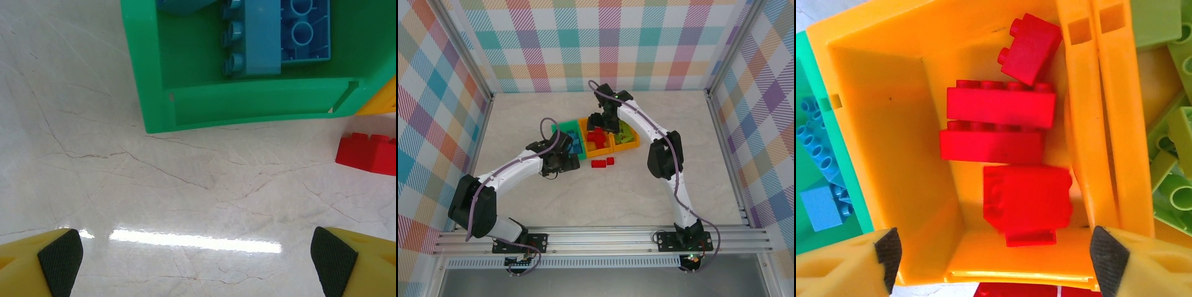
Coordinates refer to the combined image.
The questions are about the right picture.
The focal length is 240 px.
Input: Give the lateral move that would center the gripper on the blurred red brick @ (1027, 207). Use a full sentence.
Output: I need to move sideways to line up with the blurred red brick @ (1027, 207), and the move is 0.7 inches to the right.
Input: How far does the blurred red brick @ (1027, 207) lie from the point of view of this shot? Use a full sentence.
Output: Measured from the camera, the blurred red brick @ (1027, 207) is 5.3 inches away.
